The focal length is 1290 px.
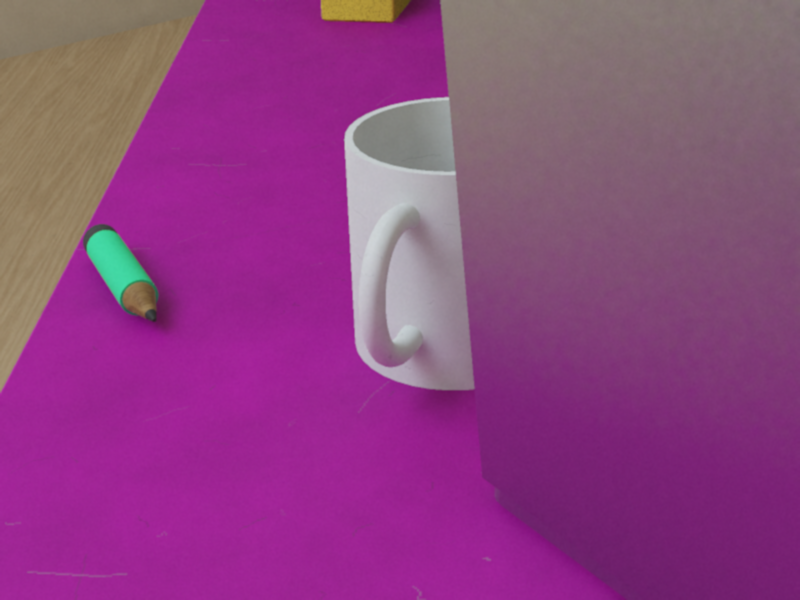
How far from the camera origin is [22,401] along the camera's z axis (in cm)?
52.0

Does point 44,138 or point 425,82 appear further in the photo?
point 44,138

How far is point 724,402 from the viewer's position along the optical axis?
32.8cm

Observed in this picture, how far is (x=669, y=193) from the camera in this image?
0.32 meters

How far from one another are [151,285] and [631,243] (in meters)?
0.30

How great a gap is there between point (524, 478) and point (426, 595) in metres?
0.05

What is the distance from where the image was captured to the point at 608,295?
35.1cm

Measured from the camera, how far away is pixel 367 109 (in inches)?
32.08

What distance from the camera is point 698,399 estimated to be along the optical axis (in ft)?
1.10

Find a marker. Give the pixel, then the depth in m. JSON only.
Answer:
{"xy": [121, 271], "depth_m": 0.584}

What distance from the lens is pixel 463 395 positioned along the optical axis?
0.51m

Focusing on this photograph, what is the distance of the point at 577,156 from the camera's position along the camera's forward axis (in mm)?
339

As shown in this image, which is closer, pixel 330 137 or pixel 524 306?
pixel 524 306

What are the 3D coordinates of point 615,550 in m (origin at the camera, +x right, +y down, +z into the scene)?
(0.066, 0.077, 0.397)

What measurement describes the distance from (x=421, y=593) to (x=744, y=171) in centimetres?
18.5

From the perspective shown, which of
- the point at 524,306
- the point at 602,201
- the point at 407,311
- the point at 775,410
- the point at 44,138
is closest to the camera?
the point at 775,410

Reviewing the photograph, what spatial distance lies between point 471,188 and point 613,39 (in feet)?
0.28

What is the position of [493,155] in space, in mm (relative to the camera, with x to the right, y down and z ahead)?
(27, -41, 370)
